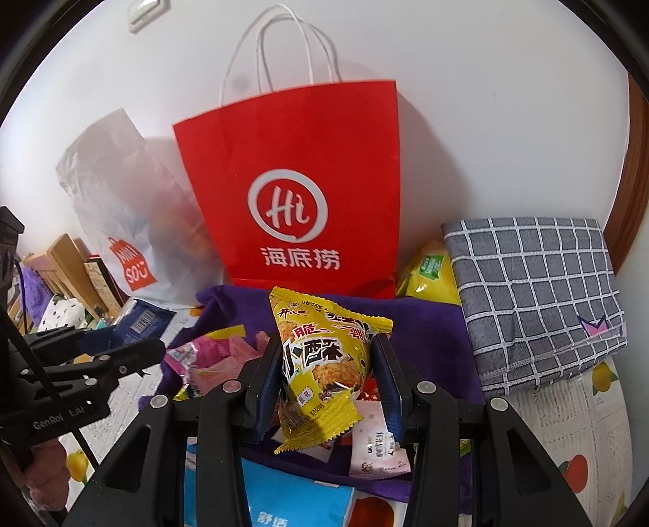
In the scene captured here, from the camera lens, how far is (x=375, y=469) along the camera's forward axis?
0.16 metres

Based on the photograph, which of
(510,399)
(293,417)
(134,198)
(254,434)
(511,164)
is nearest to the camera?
(254,434)

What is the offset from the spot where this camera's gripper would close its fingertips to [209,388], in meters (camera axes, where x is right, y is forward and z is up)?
(-0.104, 0.051, -0.060)

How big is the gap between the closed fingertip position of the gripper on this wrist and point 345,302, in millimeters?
174

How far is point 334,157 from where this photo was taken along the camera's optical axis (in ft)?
0.66

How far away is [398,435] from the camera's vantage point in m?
0.06

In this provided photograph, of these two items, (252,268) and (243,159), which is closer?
(243,159)

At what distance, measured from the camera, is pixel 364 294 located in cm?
30.3

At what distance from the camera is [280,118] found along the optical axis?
182 mm

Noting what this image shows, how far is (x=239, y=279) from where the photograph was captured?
333 millimetres

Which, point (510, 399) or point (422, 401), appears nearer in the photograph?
point (422, 401)

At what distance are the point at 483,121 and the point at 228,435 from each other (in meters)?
0.37

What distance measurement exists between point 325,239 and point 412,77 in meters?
0.22

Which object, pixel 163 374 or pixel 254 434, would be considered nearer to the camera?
pixel 254 434

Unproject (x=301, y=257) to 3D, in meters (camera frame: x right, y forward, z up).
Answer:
(-0.032, 0.283, 0.021)

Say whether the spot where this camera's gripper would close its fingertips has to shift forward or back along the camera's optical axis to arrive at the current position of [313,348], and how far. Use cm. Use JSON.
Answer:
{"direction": "back", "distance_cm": 4.1}

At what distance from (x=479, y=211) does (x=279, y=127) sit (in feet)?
0.96

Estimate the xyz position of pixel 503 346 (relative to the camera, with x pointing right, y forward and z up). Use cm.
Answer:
(18.6, 21.2, -7.6)

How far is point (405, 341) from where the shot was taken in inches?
10.86

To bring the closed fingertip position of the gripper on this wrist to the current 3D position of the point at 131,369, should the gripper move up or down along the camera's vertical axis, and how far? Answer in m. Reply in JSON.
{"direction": "down", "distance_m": 0.019}

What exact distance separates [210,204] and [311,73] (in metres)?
0.20

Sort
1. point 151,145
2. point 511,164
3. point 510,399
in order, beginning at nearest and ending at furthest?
point 510,399 → point 511,164 → point 151,145

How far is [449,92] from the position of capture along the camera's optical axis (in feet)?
0.70

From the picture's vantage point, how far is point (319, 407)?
0.07 metres

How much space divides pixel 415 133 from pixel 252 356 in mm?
312

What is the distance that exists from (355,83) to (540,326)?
32.9 centimetres

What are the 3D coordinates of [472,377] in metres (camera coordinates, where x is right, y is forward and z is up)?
(0.142, 0.204, -0.101)
